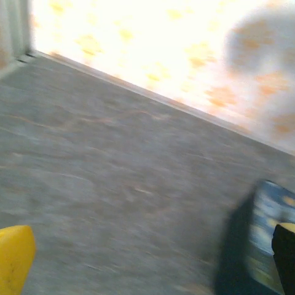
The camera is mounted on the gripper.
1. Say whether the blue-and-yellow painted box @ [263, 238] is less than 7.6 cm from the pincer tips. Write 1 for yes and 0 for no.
0
